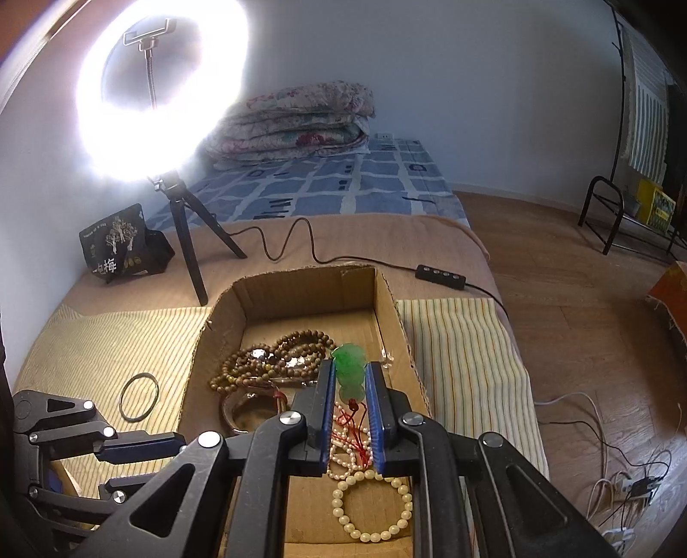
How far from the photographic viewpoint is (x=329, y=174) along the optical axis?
781 millimetres

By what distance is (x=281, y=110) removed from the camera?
2.699 feet

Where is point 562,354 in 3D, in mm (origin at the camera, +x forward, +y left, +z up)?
(574, -646, -167)

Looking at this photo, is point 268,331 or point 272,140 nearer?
point 268,331

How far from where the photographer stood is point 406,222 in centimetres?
47.1

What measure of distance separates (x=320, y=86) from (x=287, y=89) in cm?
14.5

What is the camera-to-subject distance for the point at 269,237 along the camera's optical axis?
47.3 cm

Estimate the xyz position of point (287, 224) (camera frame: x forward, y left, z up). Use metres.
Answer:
(0.503, 0.113, 0.146)

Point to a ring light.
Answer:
(163,86)

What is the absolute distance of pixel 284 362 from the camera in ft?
0.800

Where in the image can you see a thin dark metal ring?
(138, 397)

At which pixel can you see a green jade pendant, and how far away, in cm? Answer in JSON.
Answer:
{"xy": [350, 363], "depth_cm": 12.7}

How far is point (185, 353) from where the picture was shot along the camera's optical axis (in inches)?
11.10

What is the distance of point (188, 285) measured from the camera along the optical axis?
392 millimetres

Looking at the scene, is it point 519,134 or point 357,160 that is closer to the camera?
point 357,160

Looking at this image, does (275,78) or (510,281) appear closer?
(510,281)

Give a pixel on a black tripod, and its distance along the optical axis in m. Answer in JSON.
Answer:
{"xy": [189, 240], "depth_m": 0.330}

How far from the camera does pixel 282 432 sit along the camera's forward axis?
71 millimetres

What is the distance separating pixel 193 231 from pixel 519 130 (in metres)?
1.705

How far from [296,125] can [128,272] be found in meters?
0.832

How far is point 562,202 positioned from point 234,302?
202.7 centimetres
